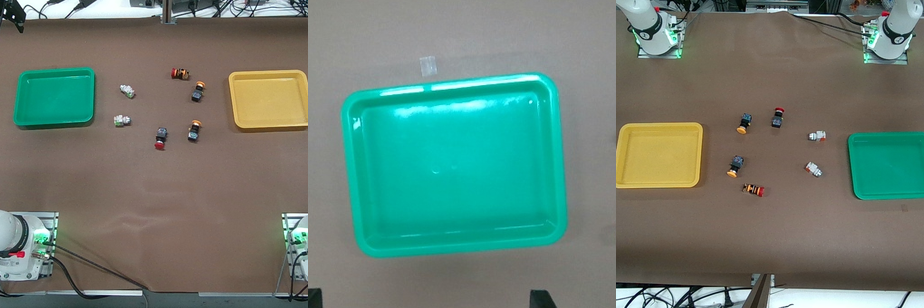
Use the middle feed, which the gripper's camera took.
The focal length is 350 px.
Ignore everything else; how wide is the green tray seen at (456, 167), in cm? Around 33.0 cm across.
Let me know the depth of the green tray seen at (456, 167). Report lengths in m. It's 0.565 m away.
